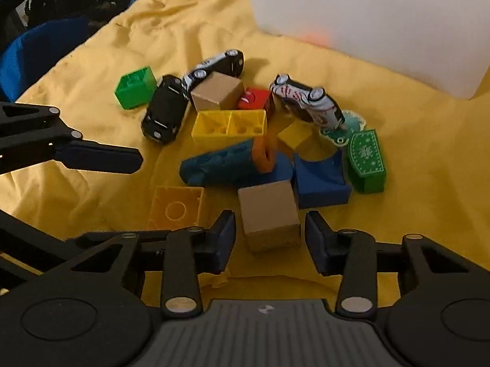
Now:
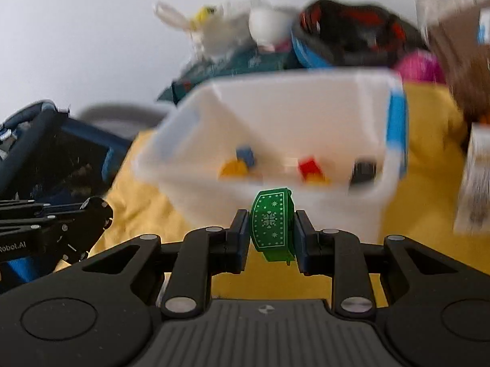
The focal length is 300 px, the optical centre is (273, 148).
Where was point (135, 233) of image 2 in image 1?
[172, 25]
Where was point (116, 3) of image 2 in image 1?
out of view
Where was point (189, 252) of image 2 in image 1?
on the gripper
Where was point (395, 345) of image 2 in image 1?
on the gripper
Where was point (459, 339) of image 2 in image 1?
on the gripper
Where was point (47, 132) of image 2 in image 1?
out of view
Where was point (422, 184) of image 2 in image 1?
out of view
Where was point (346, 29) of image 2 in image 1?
out of view
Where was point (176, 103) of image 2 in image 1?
out of view
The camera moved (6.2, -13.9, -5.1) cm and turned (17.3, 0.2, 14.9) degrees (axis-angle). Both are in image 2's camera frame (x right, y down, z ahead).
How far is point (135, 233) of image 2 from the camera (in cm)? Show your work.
In image 1: (172, 25)
Lens distortion: too large to triangulate
Depth ≈ 40.3 cm
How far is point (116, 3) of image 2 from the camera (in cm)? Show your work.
In image 1: out of view, so can't triangulate
Depth ≈ 69.9 cm
